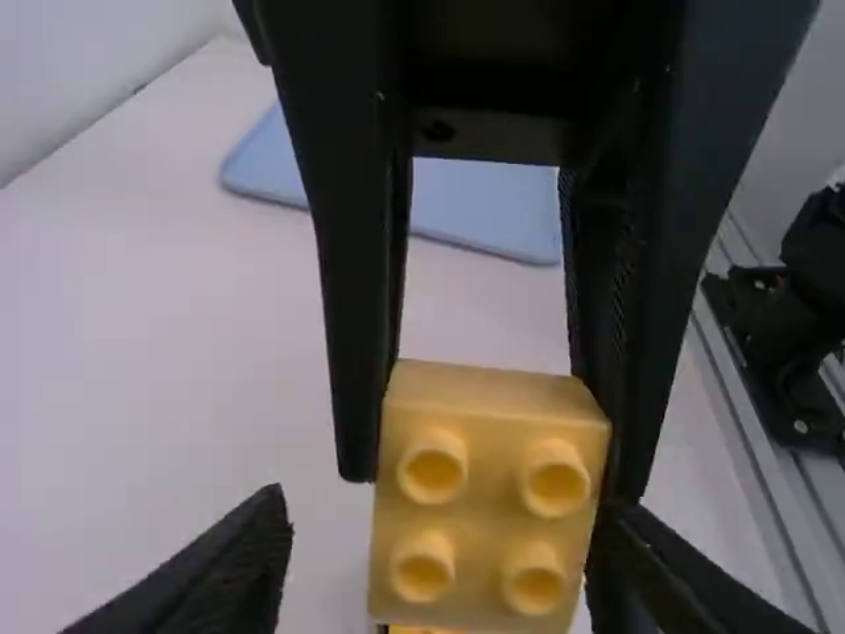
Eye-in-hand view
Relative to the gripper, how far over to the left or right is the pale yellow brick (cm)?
0.8 centimetres to the right
